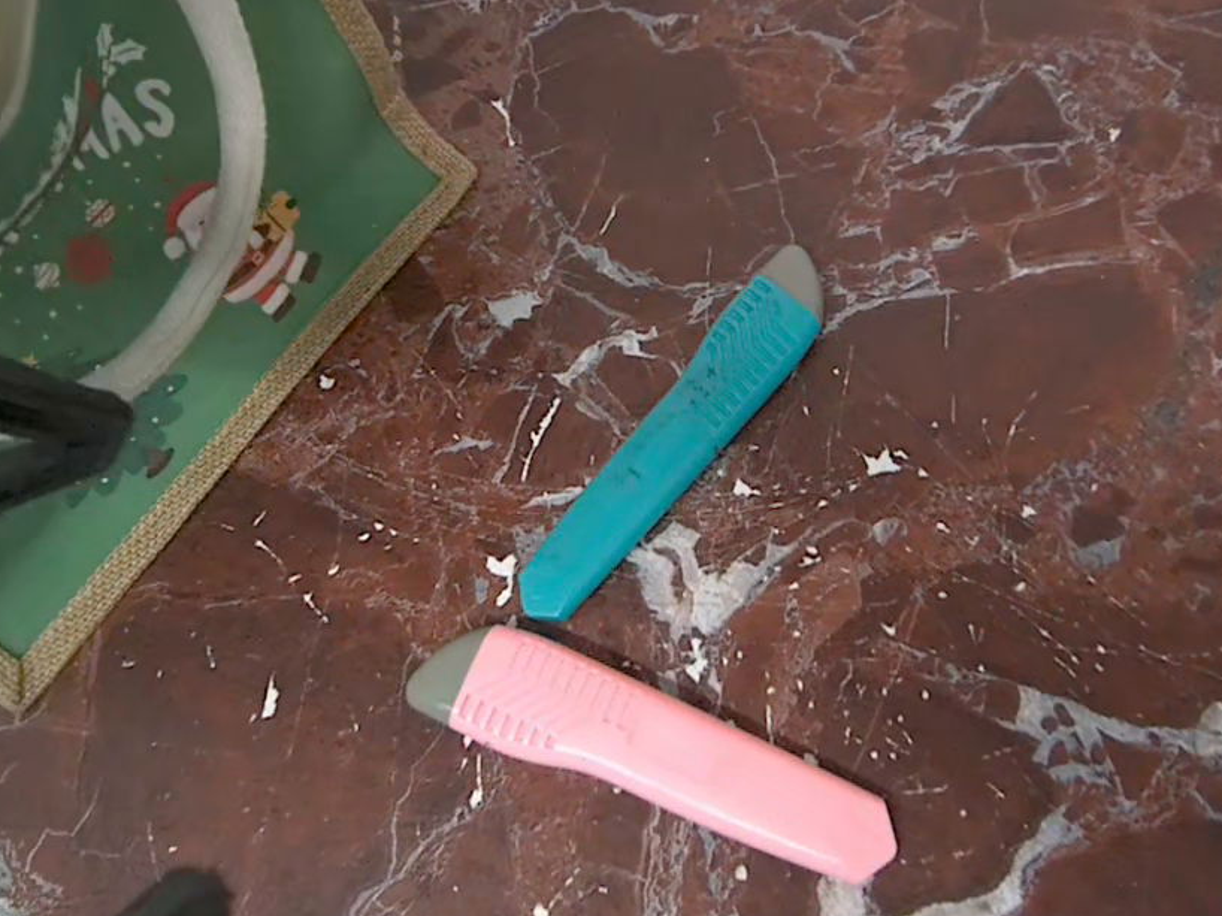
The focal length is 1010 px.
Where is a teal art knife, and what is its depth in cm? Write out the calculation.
Pixel: (770, 325)
Edges: (537, 618), (815, 271)
Span in the image = √((815 - 537)² + (618 - 271)²) = 445 px
Physical span ≈ 15.3 cm
Depth = focal length × physical span / span in the image = 1010 × 15.3 / 445 = 34.7 cm
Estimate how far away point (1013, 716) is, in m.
0.319
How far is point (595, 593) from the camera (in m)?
0.349
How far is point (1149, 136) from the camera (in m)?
0.410
